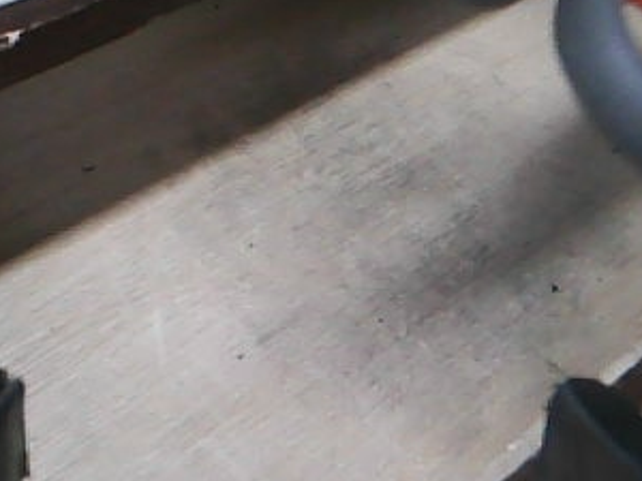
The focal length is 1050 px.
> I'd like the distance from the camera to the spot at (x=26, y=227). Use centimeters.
27.5
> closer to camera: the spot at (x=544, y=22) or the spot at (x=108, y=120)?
spot at (x=108, y=120)
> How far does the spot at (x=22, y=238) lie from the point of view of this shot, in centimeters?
27.3
